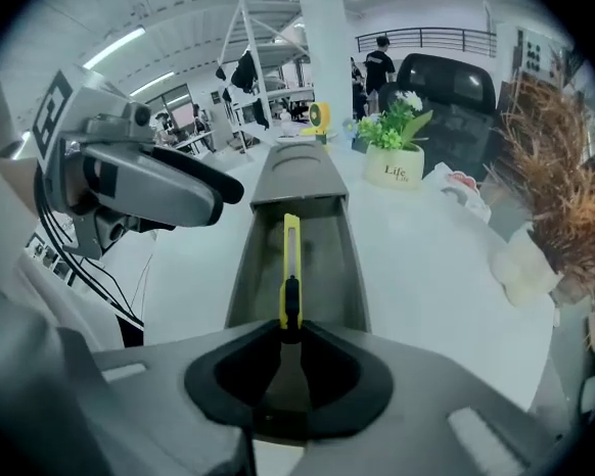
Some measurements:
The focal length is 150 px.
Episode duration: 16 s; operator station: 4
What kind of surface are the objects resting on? A white tabletop
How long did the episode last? 16 s
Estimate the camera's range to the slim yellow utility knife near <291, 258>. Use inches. 4.7 inches
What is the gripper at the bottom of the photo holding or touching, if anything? It is gripping a slim yellow and black utility knife.
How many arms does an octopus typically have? Eight
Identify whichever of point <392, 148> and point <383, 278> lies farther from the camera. point <392, 148>
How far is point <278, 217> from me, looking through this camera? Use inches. 8.3 inches
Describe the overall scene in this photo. A wrist or gripper camera looks over a white table in a busy indoor workspace, with an open grey box in the middle and a gripper at the bottom edge. A potted plant with green leaves and white flowers stands on the table, with dried brown foliage to the right. Another robotic gripper is on the left, and people, a black mesh chair and shelving are in the background.
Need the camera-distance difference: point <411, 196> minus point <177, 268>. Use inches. 2.1 inches
